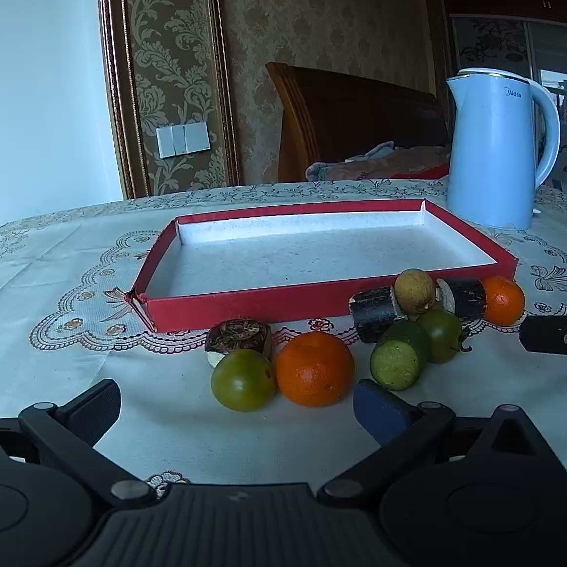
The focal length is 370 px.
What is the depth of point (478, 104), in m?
0.376
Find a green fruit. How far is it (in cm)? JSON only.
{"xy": [242, 378], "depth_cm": 18.5}
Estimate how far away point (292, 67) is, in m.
1.208
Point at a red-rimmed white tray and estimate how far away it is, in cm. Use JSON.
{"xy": [294, 262], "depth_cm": 36.0}
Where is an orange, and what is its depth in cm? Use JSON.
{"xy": [315, 365], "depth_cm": 18.2}
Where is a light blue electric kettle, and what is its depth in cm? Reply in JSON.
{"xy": [494, 183], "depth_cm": 40.3}
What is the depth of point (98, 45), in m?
0.747
